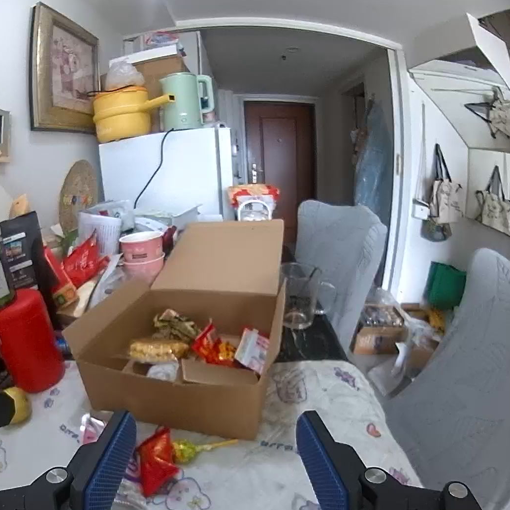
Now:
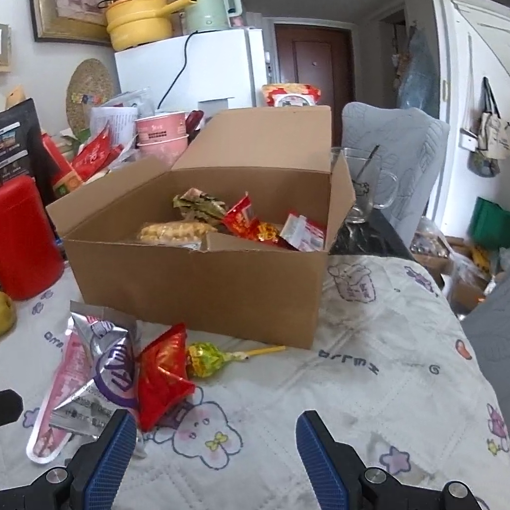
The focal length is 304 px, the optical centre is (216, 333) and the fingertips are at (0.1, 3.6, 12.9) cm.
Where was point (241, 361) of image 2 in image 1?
[208, 450]
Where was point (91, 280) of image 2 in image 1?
[100, 393]
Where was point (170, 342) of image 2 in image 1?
[160, 440]
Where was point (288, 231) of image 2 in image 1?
[241, 349]
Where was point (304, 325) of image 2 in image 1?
[250, 425]
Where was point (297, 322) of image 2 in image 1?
[245, 423]
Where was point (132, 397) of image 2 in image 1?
[137, 476]
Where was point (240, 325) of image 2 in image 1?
[206, 426]
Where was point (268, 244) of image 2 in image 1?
[225, 365]
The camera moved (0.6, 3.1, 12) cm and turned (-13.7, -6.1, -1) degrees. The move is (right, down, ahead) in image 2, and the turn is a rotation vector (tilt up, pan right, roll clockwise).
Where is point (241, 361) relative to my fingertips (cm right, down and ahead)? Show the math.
Same point in image 1: (208, 450)
Lens distortion: too large to triangulate
Depth ≈ 23.3 cm
Right of the camera = (x - centre x) * depth / focal length = (241 - 216) * 23.3 / 304 = 1.9 cm
Down from the camera = (y - centre y) * depth / focal length = (361 - 333) * 23.3 / 304 = 2.1 cm
From the fingertips = (right, down, depth) - fingertips = (1.9, 2.1, 23.3) - (0.1, 3.6, 12.9) = (1.8, -1.5, 10.4) cm
Between the fingers? no
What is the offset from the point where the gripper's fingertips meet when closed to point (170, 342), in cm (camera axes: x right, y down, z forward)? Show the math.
Same point in image 1: (160, 440)
Lens distortion: too large to triangulate
Depth ≈ 21.9 cm
Right of the camera = (x - centre x) * depth / focal length = (170 - 216) * 21.9 / 304 = -3.3 cm
Down from the camera = (y - centre y) * depth / focal length = (342 - 333) * 21.9 / 304 = 0.6 cm
From the fingertips = (right, down, depth) - fingertips = (-3.3, 0.6, 21.9) - (0.1, 3.6, 12.9) = (-3.4, -3.0, 9.0) cm
Between the fingers? no
